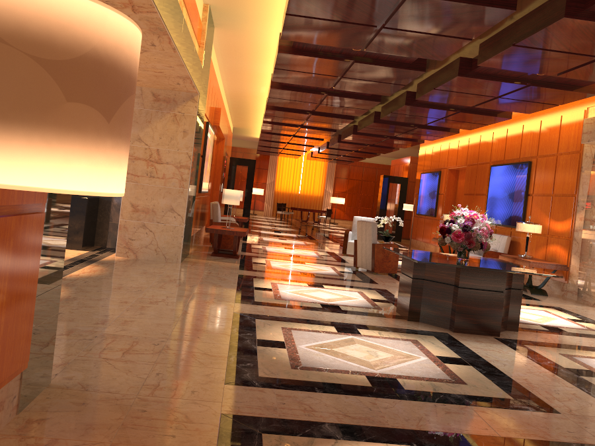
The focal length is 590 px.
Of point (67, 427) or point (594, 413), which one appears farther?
point (594, 413)

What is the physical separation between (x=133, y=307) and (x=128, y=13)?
2.79 meters

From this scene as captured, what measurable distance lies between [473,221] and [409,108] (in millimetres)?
5370

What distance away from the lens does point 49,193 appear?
3.08 m

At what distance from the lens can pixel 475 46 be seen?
9915 millimetres

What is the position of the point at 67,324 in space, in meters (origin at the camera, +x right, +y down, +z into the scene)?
(-1.91, 0.84, 4.89)

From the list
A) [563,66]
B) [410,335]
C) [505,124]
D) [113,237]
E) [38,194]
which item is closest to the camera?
[38,194]

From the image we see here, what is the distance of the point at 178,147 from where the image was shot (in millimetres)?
9323

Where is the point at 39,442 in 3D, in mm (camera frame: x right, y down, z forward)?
(-1196, 1016, 2747)

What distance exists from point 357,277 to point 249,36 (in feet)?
16.1

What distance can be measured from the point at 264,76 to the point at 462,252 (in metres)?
8.96

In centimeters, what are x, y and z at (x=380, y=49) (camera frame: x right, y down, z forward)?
(107, -224, 747)

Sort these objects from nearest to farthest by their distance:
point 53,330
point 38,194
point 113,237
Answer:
1. point 38,194
2. point 53,330
3. point 113,237

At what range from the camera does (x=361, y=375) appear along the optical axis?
14.5 ft

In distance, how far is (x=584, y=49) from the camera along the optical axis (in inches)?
258

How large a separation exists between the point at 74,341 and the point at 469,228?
443cm

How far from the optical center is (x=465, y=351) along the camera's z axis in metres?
5.56

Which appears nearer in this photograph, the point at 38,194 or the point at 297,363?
the point at 38,194

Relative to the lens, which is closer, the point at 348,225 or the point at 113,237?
the point at 113,237

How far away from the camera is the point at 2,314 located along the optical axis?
2.55m

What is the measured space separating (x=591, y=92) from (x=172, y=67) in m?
6.10

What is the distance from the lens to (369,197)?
3424 centimetres

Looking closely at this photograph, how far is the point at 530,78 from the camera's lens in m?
8.52
